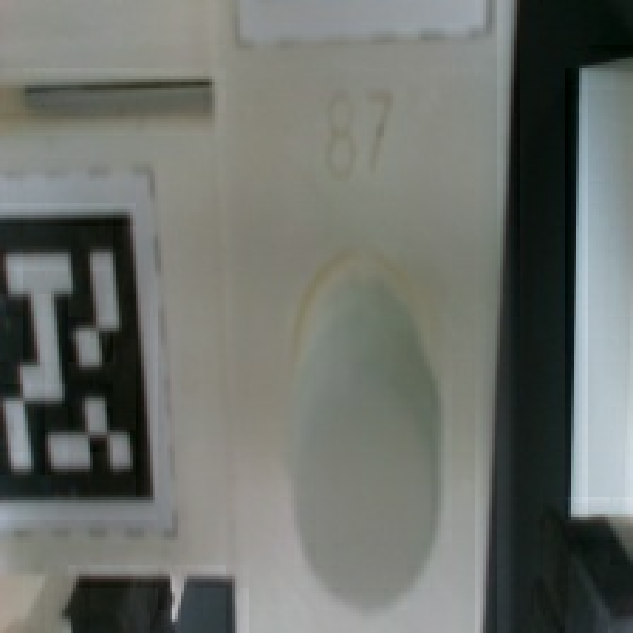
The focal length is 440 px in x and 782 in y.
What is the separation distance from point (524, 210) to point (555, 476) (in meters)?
0.057

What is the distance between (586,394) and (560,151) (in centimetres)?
4.5

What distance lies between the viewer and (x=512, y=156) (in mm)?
144

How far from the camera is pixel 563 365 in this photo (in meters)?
0.154

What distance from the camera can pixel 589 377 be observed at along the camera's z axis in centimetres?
14.4

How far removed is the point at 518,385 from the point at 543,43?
64 millimetres

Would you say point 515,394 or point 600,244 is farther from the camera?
point 515,394

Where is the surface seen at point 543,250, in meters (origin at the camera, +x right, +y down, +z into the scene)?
(0.074, -0.011, 0.148)

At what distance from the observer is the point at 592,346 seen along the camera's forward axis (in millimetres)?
141

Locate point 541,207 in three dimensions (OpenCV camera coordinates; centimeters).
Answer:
(7.2, -1.9, 14.6)

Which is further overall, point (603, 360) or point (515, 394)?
point (515, 394)

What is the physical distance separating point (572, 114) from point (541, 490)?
2.93 inches

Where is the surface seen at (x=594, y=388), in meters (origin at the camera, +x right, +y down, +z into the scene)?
(0.086, 0.014, 0.141)

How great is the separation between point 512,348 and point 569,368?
2.0cm

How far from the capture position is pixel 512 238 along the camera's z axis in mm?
148

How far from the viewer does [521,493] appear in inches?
6.42

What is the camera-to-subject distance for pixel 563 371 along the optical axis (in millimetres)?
155

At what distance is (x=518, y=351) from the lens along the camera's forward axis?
154mm

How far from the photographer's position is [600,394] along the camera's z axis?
13.9cm

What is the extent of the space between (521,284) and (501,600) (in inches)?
2.76

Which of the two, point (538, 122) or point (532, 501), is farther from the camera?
point (532, 501)
